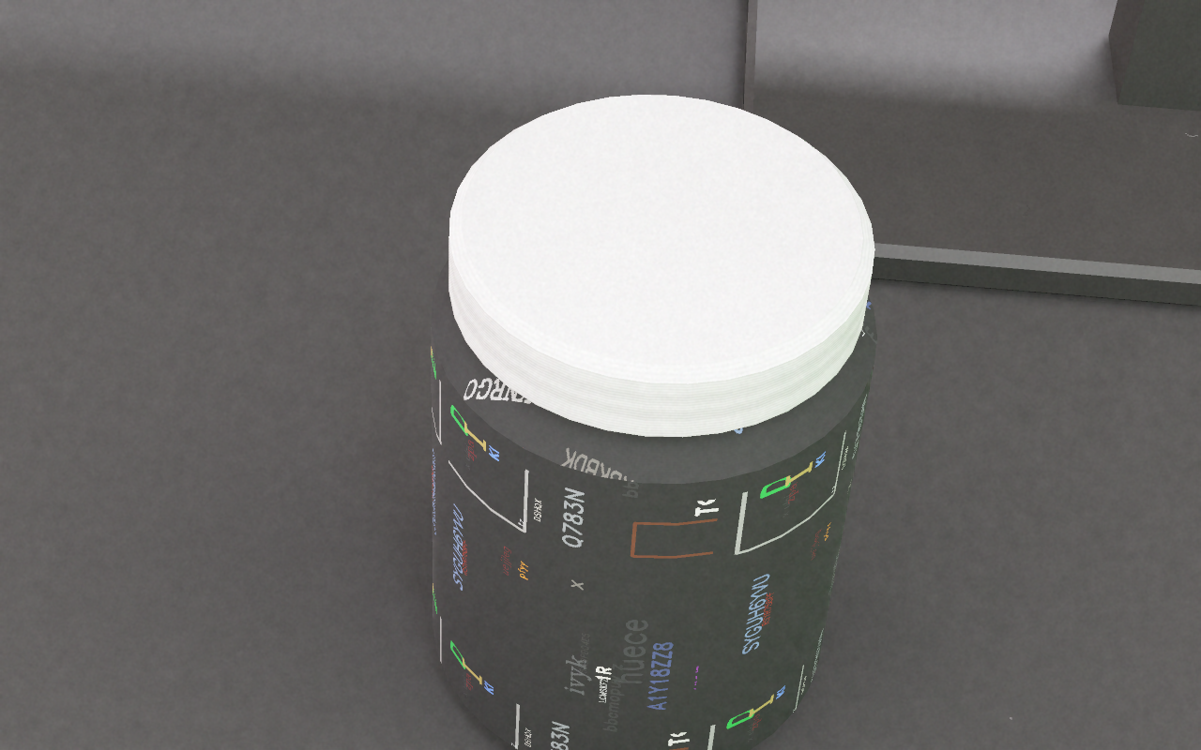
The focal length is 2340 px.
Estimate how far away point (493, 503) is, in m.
0.356
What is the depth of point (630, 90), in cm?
52.9
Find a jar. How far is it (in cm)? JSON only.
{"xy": [645, 424], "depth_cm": 33.3}
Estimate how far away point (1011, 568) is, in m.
0.435
